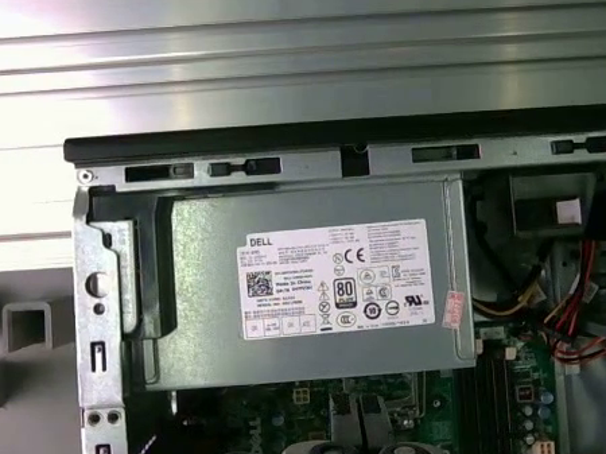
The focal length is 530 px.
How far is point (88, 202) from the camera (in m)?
0.20
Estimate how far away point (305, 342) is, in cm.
21.4
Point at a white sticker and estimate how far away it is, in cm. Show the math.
Pixel: (342, 278)
Opposite edges: (240, 287), (429, 272)
Size in the image = √((429 - 240)² + (287 - 272)²) = 190 px
Physical size ≈ 7.7 cm
Distance from the camera = focal length · physical size / size in the image = 530 · 7.7 / 190 = 21.5 cm
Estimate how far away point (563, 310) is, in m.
0.32
